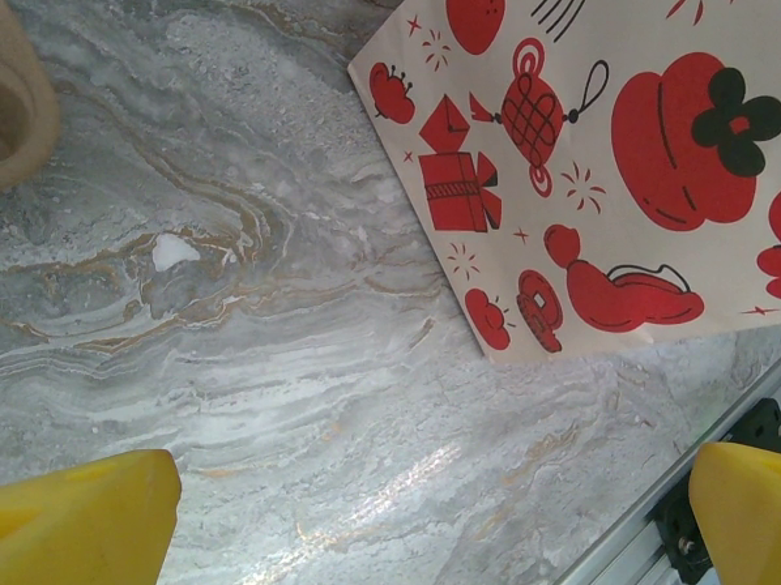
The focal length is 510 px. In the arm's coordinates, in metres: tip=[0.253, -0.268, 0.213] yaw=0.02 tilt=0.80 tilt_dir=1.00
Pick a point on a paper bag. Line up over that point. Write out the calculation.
Paper bag: pixel (607, 139)
Going straight down, the gripper lands at: (237, 415)
Offset right in the picture ≈ 0.102 m
Offset up in the picture ≈ 0.109 m
Picture right, in the arm's axes = (cos(yaw), sin(yaw)) = (cos(0.02), sin(0.02)) = (1.000, 0.020)
Picture up, in the arm's axes = (-sin(yaw), cos(yaw)) = (-0.020, 1.000)
Move = offset right × picture right + offset up × picture up = 0.102 × (1.000, 0.020) + 0.109 × (-0.020, 1.000) = (0.100, 0.111) m
Target = tip + move = (0.253, -0.268) + (0.100, 0.111) = (0.353, -0.157) m
Distance to move = √(0.100² + 0.111²) = 0.149 m
Already lined up (within 0.02 m)? 0.149 ≥ 0.02, so no
